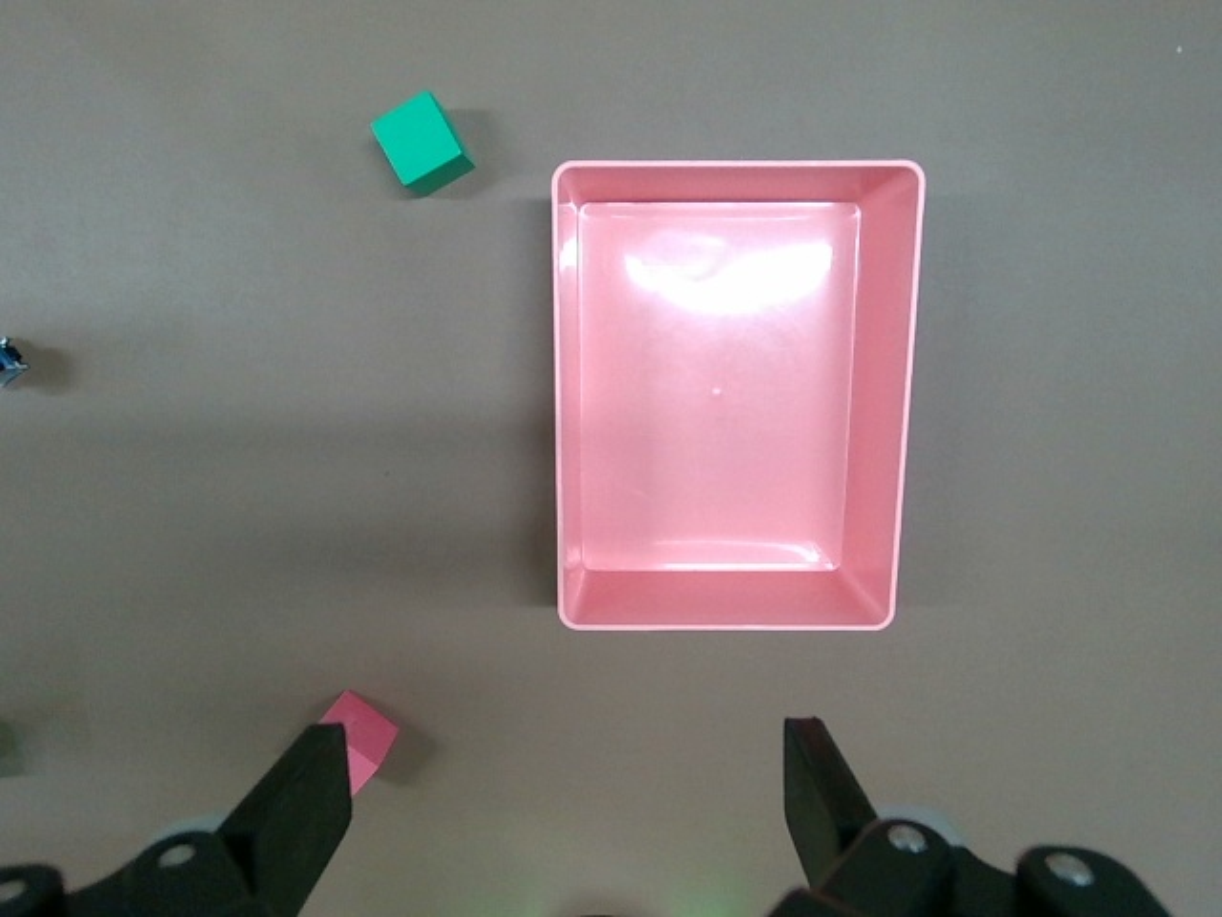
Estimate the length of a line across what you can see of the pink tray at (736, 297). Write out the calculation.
True span ≈ 32.6 cm
Opposite edges: (738, 163), (738, 627)
Span in the image = 627 - 163 = 464 px
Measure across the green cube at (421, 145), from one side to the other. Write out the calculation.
True span ≈ 5.0 cm
Opposite edges: (390, 164), (451, 128)
Span in the image = √((451 - 390)² + (164 - 128)²) = 71 px
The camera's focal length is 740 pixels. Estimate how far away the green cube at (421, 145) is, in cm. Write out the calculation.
Depth = focal length · true span / span in the image = 740 · 5.0 / 71 = 52.1 cm
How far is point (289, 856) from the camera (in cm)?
12.2
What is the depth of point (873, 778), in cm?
66.2
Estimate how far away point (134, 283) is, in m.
0.590
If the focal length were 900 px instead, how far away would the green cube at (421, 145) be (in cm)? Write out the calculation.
Depth = focal length · true span / span in the image = 900 · 5.0 / 71 = 63.4 cm
